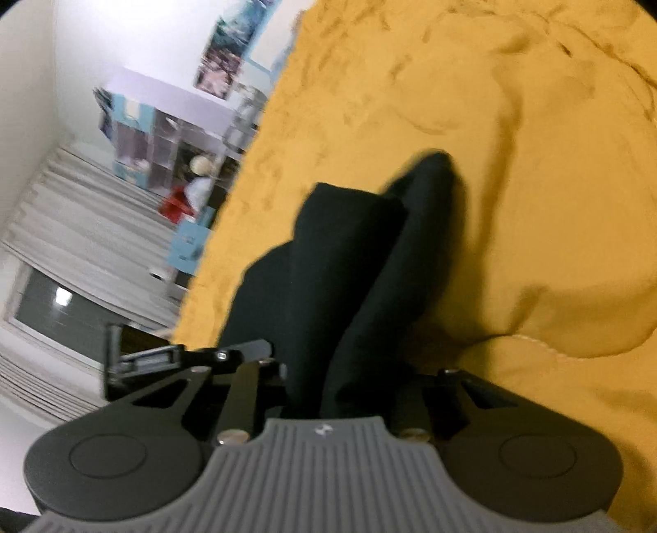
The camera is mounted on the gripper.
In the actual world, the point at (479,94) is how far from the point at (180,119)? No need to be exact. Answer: approx. 2.3 m
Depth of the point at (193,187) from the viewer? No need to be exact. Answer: approx. 2.5 m
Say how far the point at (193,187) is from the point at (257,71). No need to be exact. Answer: approx. 1.2 m
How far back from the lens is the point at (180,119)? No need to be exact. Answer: approx. 1.9 m
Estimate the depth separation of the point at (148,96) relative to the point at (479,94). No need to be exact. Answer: approx. 1.6 m
